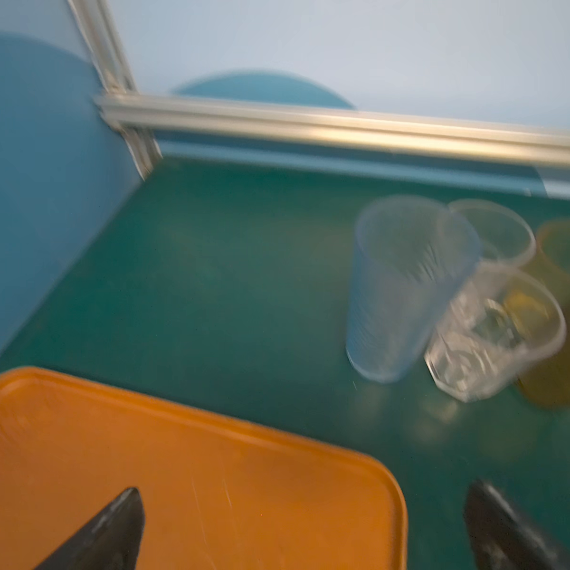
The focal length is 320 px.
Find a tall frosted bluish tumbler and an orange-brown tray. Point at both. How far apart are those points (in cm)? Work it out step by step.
Tall frosted bluish tumbler: pixel (405, 299), depth ≈ 20.2 cm
Orange-brown tray: pixel (256, 497), depth ≈ 24.8 cm
Offset across the image ≈ 17.3 cm
Depth offset = 24.8 − 20.2 = 4.6 cm
Total distance = √(offset across the image² + depth offset²) = √(17.3² + 4.6²) = 17.9 cm
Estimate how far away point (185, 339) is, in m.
0.328
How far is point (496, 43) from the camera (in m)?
0.379
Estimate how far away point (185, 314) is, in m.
0.346
